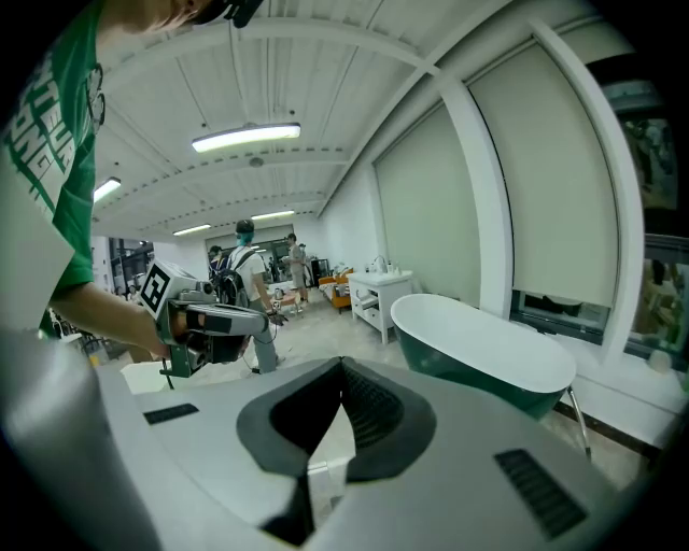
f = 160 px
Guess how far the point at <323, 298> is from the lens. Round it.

14 ft

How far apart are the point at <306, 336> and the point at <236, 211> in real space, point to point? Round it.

13 ft

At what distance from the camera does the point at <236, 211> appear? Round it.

12 ft

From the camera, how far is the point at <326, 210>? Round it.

15 ft

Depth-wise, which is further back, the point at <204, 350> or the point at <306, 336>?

The point at <306, 336>

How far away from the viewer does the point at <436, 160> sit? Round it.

4 ft

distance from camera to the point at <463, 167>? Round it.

4 ft

